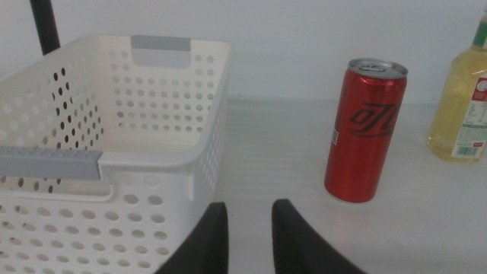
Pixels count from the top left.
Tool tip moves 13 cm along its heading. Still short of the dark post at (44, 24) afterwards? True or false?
True

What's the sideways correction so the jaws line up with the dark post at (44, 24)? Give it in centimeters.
Maybe 22.9 cm left.

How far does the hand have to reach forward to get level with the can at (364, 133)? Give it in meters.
Roughly 0.203 m.

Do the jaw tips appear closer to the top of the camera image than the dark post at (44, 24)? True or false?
False.

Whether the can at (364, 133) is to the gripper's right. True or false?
True

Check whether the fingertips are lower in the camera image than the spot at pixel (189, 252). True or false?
False.

